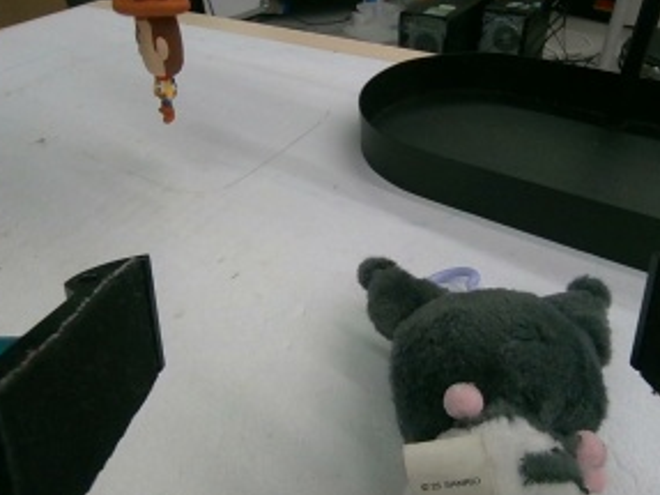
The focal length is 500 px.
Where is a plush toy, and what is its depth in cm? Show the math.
Location: (500, 355)
Endpoints: (394, 392), (605, 397)
Apparent size = √((605 - 394)² + (397 - 392)²) = 211 px
True size ≈ 5.9 cm
Distance from the camera = focal length · true size / apparent size = 500 · 5.9 / 211 = 14.0 cm
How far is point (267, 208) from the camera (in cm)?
28.3
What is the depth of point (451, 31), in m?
1.465
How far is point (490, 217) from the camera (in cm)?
26.4
